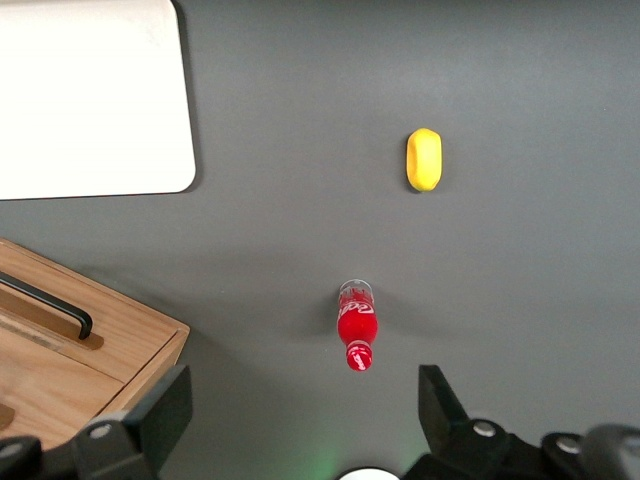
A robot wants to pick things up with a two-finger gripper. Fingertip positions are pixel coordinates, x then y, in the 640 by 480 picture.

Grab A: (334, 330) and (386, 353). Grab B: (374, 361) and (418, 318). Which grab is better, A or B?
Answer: A

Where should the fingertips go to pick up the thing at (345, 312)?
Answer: [[337, 342], [378, 339]]

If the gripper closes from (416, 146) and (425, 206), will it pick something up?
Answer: No

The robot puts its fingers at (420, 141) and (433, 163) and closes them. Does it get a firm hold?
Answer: No

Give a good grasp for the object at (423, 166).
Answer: [[399, 161], [444, 158]]

